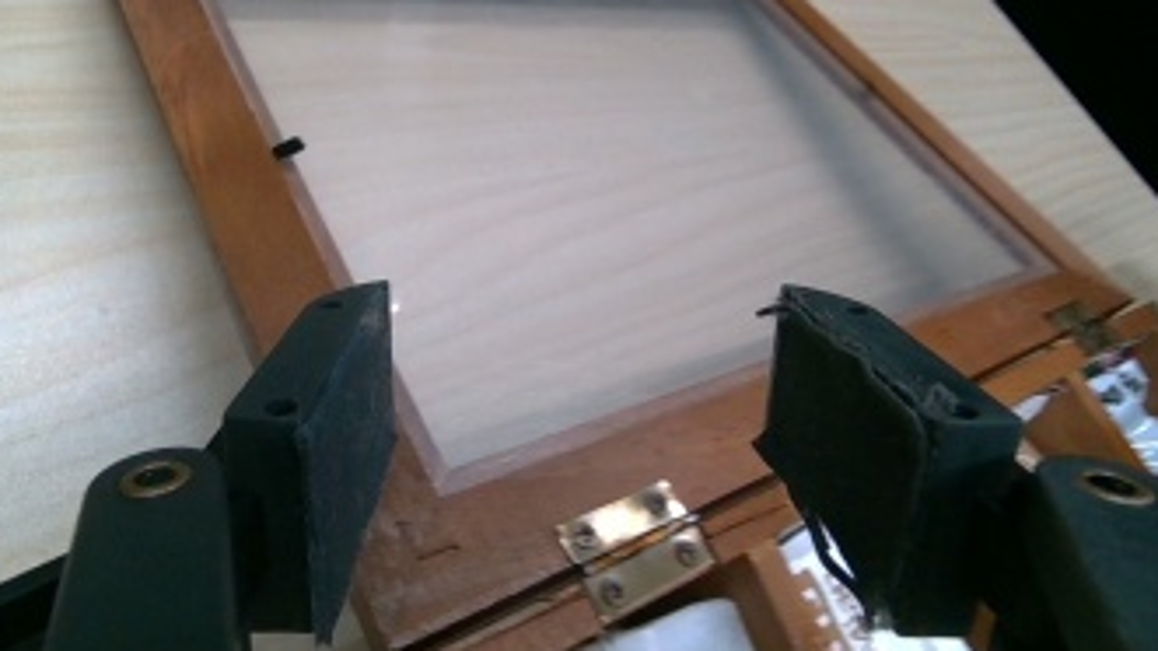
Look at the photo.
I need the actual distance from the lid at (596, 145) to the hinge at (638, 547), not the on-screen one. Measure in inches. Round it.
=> 6 in
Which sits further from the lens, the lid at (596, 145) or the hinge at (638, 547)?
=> the lid
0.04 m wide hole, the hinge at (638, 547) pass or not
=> yep
